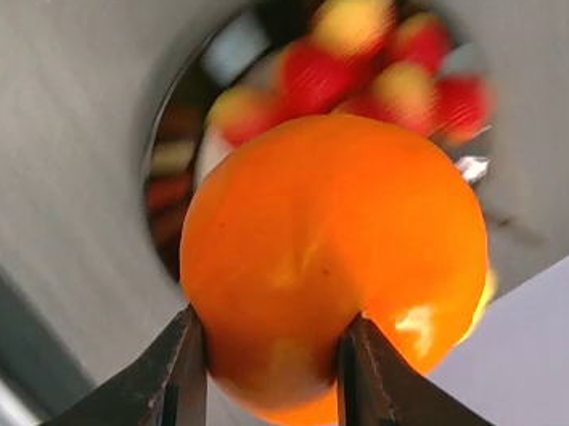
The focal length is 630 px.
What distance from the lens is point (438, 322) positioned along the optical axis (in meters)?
0.143

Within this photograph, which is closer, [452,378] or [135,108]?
[135,108]

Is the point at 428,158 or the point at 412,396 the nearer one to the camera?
the point at 412,396

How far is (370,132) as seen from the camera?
148 mm

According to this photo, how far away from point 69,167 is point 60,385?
15.0 centimetres

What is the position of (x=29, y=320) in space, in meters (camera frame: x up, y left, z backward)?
(-0.065, 0.153, -0.377)

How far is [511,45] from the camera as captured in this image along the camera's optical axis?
1.407ft

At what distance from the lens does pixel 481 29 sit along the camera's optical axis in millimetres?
414

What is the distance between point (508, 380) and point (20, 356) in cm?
37.8

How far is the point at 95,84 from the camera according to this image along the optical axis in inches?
13.22

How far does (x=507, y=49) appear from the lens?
42.9cm

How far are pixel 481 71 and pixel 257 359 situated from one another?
35.2cm

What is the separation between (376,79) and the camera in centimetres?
33.2

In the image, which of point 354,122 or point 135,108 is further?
point 135,108

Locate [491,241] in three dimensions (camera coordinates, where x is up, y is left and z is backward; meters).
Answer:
(-0.023, -0.164, -0.497)

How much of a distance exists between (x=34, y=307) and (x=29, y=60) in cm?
14.4

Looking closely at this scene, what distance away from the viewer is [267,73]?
1.140ft

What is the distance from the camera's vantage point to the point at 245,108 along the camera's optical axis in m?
0.330

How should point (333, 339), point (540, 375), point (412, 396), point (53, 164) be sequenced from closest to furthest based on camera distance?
1. point (412, 396)
2. point (333, 339)
3. point (53, 164)
4. point (540, 375)

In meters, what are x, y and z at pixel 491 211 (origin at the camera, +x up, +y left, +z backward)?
(0.001, -0.159, -0.484)

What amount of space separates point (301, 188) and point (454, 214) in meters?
0.037

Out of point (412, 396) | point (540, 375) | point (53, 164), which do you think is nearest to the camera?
point (412, 396)

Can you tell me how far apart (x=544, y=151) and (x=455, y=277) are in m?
0.378
